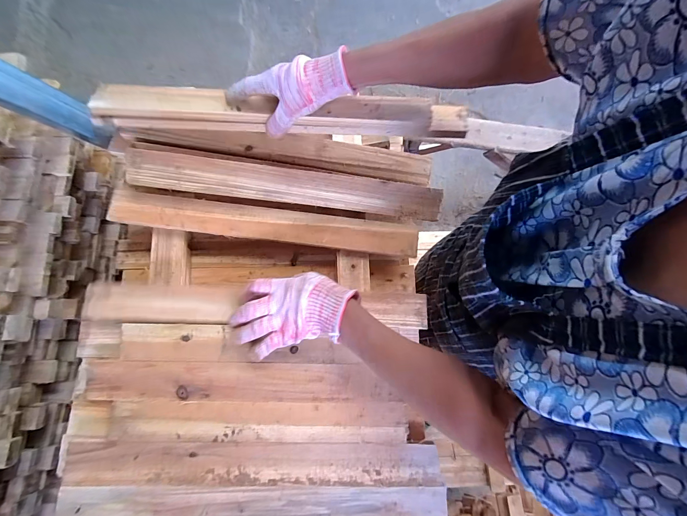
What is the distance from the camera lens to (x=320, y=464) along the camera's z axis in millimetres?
426

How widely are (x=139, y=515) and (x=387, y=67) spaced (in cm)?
65.3

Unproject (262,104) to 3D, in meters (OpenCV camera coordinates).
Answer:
(-0.120, -0.229, 0.470)

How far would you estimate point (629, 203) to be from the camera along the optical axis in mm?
201

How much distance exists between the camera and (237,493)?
16.32 inches

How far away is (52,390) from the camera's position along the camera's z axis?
25.58 inches

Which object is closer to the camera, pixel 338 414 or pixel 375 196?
pixel 338 414

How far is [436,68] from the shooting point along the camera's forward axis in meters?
0.382

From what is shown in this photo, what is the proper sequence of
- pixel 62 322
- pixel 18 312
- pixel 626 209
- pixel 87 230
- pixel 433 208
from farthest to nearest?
pixel 87 230
pixel 62 322
pixel 18 312
pixel 433 208
pixel 626 209

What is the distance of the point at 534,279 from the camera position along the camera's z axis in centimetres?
26.1

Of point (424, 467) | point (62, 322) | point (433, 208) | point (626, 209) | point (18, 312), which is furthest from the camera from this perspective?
point (62, 322)

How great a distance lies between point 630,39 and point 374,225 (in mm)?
348

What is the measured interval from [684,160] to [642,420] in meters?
0.139

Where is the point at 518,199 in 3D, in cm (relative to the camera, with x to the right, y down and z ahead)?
(14.0, -4.7, 25.1)

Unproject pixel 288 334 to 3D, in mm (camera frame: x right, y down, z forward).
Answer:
(-74, 103, 423)

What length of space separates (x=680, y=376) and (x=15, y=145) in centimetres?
89.4

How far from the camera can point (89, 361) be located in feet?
1.484

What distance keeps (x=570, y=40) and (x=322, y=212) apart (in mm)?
353

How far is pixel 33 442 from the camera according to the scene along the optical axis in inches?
24.13

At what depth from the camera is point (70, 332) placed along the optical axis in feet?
2.229

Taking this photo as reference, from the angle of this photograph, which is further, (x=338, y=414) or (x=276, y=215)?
(x=276, y=215)

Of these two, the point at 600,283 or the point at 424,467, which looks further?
the point at 424,467

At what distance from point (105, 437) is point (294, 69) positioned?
0.556m
